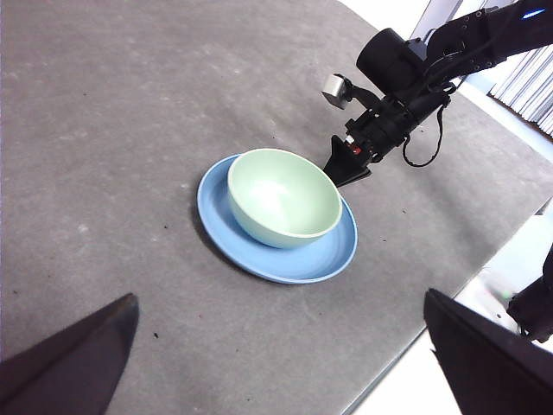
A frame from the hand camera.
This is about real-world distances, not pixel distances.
Between the spot at (465, 43) and the spot at (482, 25), the distance is 2.3 centimetres.
Between the spot at (290, 289) and the spot at (54, 197), the distance is 26.7 centimetres.
Between the spot at (17, 230) and the spot at (2, 190), the distance is 5.4 centimetres.
